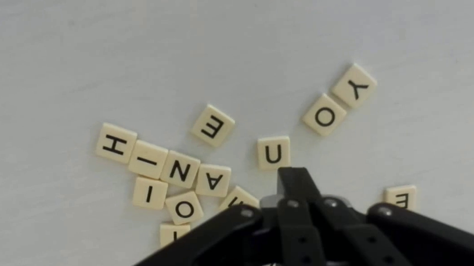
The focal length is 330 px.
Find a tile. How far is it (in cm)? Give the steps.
Pixel: (117, 138)
Edges: (99, 137), (131, 148)
Size in pixels = sqrt((131 - 99)^2 + (148 - 137)^2) = 34 px
Real size ≈ 1.8 cm
Distance = focal length * real size / size in pixels = 330 * 1.8 / 34 = 17.5 cm
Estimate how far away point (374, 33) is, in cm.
17.3
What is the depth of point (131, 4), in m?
0.158
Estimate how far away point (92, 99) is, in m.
0.172
